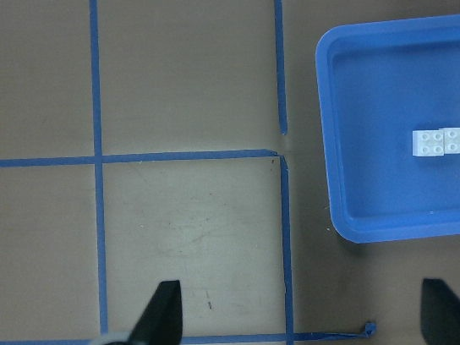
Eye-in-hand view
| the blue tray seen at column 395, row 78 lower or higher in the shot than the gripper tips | Higher. |
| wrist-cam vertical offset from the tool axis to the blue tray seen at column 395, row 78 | 0.102 m up. |
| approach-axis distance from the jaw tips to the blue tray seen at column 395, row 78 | 0.361 m. |
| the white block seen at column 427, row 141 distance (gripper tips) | 0.377 m. |
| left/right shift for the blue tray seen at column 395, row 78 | 0.143 m right. |
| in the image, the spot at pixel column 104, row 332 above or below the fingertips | Below. |
